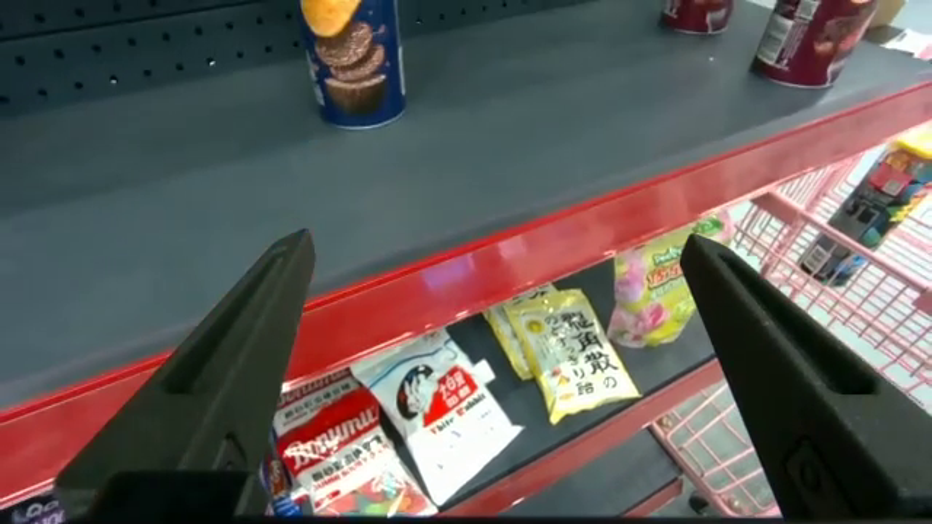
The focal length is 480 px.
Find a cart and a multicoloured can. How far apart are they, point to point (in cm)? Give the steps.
Cart: at (772, 242), depth ≈ 67.1 cm
Multicoloured can: at (351, 26), depth ≈ 29.8 cm
Offset across the image ≈ 51.7 cm
Depth offset = 67.1 − 29.8 = 37.3 cm
Straight-line distance = √(offset across the image² + depth offset²) = √(51.7² + 37.3²) = 63.8 cm
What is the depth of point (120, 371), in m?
0.207
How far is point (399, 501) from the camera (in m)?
0.545
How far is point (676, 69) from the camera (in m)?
0.408
